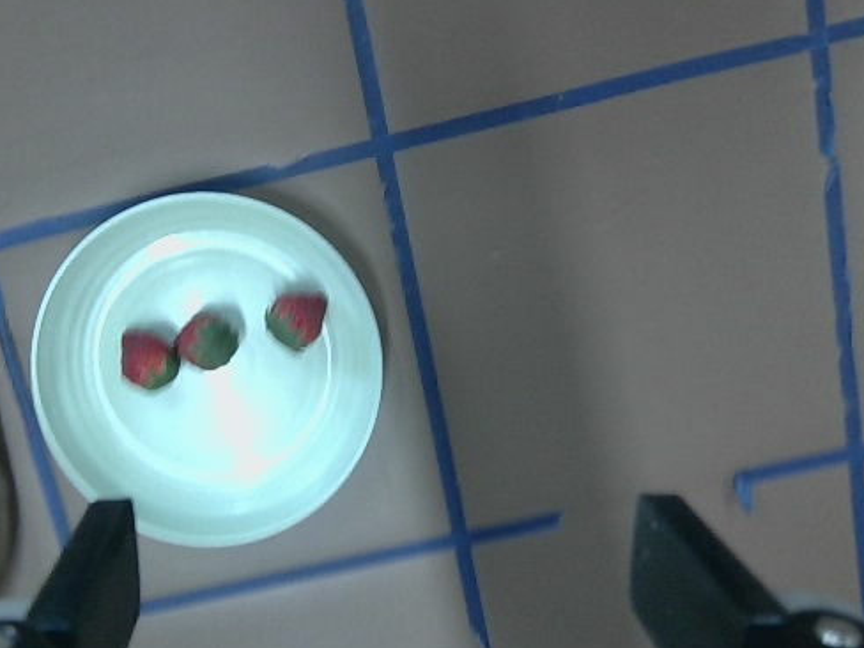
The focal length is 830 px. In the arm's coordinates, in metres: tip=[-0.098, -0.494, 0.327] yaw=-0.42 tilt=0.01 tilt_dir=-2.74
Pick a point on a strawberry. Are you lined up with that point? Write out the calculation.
Strawberry: pixel (296, 314)
Where the gripper would land: (361, 262)
Offset right in the picture ≈ -0.036 m
Offset up in the picture ≈ -0.023 m
Picture right, in the arm's axes = (cos(yaw), sin(yaw)) = (cos(-0.42), sin(-0.42)) = (0.913, -0.408)
Picture up, in the arm's axes = (-sin(yaw), cos(yaw)) = (0.408, 0.913)
Move = offset right · picture right + offset up · picture up = -0.036 · (0.913, -0.408) + (-0.023) · (0.408, 0.913) = (-0.042, -0.006) m
Target = tip + move = (-0.098, -0.494) + (-0.042, -0.006) = (-0.140, -0.500) m
Distance to move = √((-0.042)² + (-0.006)²) = 0.042 m
Lined up (within 0.02 m)? 0.042 ≥ 0.02, so no
